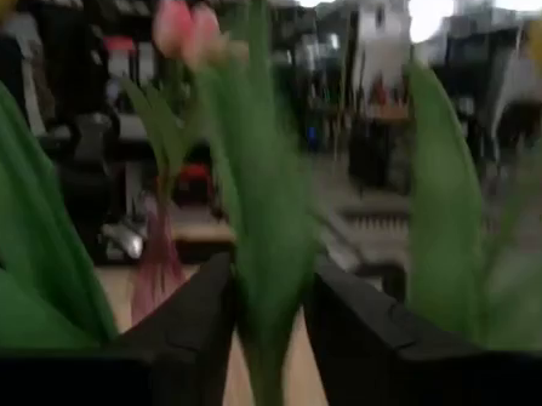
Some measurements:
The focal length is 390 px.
The distance between the lens and the spot at (78, 124) is 489 millimetres.
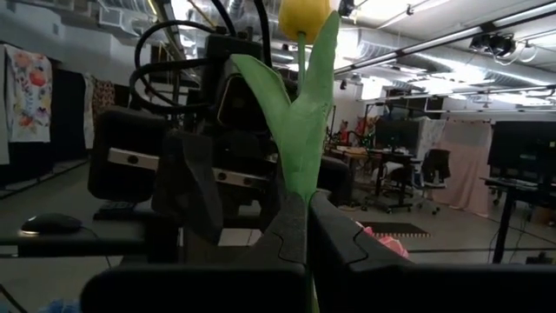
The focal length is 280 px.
The distance between the lens and the spot at (389, 71) is 5448 millimetres.
